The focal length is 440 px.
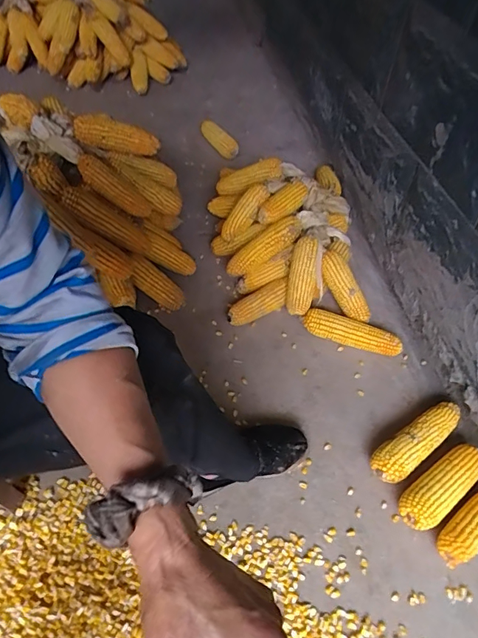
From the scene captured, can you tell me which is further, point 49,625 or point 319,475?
point 319,475

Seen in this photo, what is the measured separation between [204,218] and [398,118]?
54.6 centimetres

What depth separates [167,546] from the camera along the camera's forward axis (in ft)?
0.809

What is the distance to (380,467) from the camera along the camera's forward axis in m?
0.699

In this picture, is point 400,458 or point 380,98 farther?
point 380,98

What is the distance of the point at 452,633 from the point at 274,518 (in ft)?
0.977

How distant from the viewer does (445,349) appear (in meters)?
0.796

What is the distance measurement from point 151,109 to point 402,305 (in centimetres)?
117.0

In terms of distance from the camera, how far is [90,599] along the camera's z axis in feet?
1.961

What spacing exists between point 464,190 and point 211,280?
1.883ft

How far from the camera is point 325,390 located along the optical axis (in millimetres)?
862

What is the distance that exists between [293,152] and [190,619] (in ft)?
4.529

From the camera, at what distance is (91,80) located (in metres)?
1.697

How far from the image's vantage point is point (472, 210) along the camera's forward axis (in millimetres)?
688

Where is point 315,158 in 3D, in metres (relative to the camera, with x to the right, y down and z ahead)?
(0.233, -0.477, 1.353)

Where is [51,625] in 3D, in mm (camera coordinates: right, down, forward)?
(-250, 410, 573)

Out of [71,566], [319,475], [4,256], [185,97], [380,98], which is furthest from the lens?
[185,97]

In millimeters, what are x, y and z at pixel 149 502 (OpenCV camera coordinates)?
(-51, 104, 246)

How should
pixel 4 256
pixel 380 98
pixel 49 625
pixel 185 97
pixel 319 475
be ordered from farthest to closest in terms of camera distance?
pixel 185 97 → pixel 380 98 → pixel 319 475 → pixel 49 625 → pixel 4 256

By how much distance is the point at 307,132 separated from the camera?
1.463 m

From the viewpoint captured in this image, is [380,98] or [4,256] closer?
[4,256]

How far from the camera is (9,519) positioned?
702 mm

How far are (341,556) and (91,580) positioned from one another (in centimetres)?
37.5
